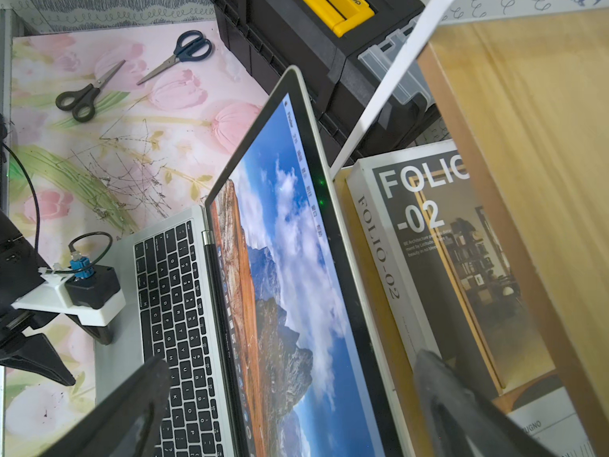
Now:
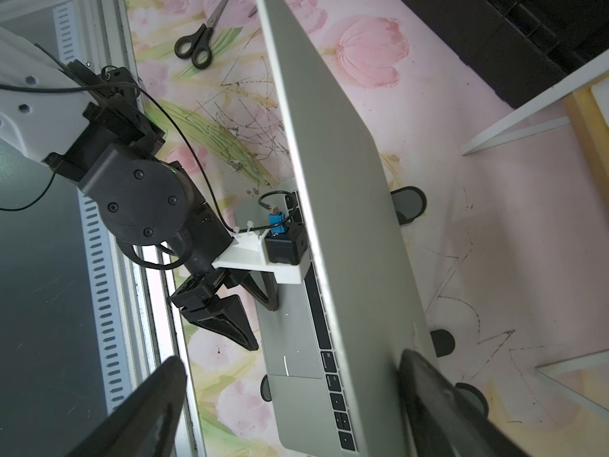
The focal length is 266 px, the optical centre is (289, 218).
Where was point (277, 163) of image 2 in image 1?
[145, 214]
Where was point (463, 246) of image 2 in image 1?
hidden
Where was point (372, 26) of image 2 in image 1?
[243, 109]
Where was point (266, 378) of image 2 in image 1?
hidden
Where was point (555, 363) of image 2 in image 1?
hidden
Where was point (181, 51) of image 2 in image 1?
[62, 104]
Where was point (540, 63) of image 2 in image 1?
hidden
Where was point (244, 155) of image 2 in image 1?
[112, 204]
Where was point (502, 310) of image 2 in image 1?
hidden
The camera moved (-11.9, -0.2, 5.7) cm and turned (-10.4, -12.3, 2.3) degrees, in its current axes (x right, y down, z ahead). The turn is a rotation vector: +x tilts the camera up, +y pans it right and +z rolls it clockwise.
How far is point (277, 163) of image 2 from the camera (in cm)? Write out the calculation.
Match in image 1: (145, 214)
Lens distortion: small
With the camera's turn undone = (145, 214) rotated by (10.4, 12.3, -2.3) degrees = (209, 172)
Shift in x = 209 - 277 = -68 px
Pixels from centre = 209 - 289 = -80 px
Depth = (focal length * move right - pixels from centre * move ahead) / shift = (266 * (-11.9) - (-80) * 5.7) / (-68) = (-3165.4 - (-456)) / (-68) = -2709.4 / (-68) = 39.8 cm
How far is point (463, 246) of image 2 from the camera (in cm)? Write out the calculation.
Match in image 1: hidden, so can't triangulate
Estimated depth ≈ 36.3 cm
